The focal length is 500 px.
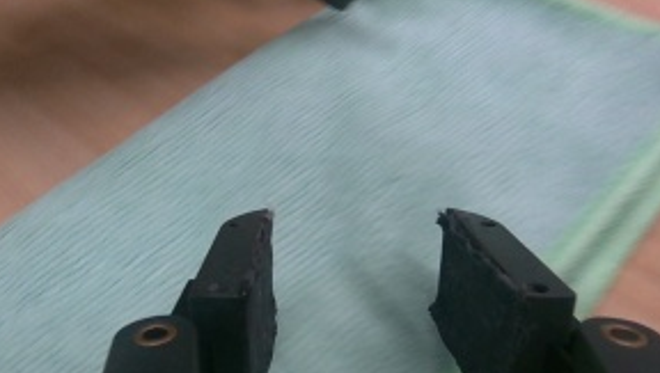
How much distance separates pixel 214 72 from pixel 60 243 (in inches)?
3.30

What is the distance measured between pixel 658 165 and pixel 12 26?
0.847ft

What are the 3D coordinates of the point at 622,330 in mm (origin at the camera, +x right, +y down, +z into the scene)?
(38, 19, 65)

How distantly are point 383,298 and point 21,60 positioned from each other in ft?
0.596

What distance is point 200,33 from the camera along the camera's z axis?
20.8cm

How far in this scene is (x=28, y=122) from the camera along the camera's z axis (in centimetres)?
18.1

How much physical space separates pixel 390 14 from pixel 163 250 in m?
0.129

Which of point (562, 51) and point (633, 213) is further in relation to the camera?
point (562, 51)

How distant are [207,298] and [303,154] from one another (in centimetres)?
9.6

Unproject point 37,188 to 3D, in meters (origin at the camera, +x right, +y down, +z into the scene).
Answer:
(-0.095, 0.001, 0.159)

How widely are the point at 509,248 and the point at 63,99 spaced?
0.174 meters

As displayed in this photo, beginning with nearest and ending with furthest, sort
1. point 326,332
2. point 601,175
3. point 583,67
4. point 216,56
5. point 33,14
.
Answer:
point 326,332 → point 601,175 → point 583,67 → point 216,56 → point 33,14

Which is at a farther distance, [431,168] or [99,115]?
[99,115]

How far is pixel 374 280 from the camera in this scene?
0.129 m

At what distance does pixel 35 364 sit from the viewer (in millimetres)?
120

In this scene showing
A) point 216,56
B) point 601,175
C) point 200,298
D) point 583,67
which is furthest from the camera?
point 216,56

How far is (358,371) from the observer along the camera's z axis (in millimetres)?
114

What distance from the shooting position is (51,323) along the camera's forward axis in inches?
5.01

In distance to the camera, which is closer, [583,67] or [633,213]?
[633,213]

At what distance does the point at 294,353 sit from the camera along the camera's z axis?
4.65 inches

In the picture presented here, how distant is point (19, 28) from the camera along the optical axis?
222mm

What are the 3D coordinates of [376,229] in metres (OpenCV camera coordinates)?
(0.013, 0.012, 0.140)

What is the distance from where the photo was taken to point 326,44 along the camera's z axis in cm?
19.6
